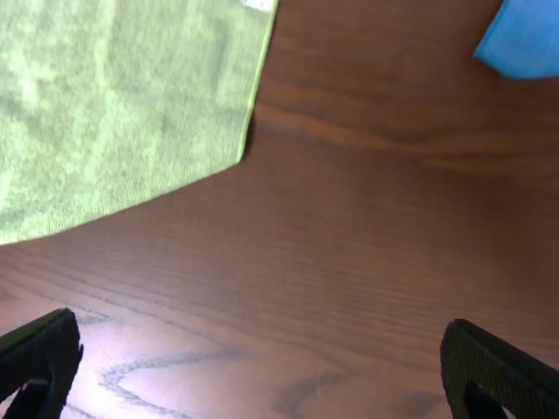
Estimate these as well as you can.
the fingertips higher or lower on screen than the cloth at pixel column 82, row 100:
lower
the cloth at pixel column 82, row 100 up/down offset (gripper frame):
2.0cm up
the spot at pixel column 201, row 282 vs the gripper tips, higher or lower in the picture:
higher
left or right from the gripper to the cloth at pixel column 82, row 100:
left
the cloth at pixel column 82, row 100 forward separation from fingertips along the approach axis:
26.2cm
